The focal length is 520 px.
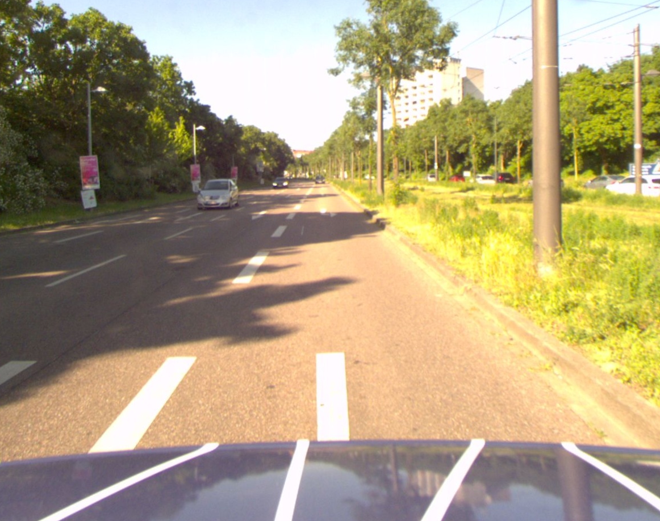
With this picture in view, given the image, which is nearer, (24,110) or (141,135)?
(24,110)

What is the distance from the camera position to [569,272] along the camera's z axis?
21.7 ft

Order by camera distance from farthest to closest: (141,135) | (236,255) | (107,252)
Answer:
(141,135) > (107,252) > (236,255)

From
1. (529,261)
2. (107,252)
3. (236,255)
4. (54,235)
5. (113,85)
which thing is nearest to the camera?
(529,261)

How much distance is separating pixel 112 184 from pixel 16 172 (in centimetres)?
775

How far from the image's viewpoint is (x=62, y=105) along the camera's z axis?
30864 millimetres

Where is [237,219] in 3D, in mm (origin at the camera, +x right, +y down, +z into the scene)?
(-3820, -1721, 20786)

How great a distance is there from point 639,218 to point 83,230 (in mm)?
18158

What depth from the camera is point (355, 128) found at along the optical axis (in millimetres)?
36616

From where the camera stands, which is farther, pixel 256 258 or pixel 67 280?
pixel 256 258

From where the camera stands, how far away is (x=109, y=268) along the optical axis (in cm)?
1010

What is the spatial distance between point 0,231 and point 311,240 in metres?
10.9

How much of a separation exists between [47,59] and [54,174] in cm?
609

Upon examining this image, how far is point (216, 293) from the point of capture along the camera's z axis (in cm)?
771

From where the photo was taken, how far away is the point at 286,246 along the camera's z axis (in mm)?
12474

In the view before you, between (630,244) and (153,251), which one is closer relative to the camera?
(630,244)

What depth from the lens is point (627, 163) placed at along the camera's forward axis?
165 ft

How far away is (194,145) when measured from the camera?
50.2m

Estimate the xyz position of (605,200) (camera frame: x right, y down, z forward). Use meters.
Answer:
(11.10, -2.54, 21.46)

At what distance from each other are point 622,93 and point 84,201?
155 ft

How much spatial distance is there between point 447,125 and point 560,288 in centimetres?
5426

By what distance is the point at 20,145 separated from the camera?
2537 cm

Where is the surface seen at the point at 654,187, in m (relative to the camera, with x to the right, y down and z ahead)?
(16.40, -3.87, 27.00)
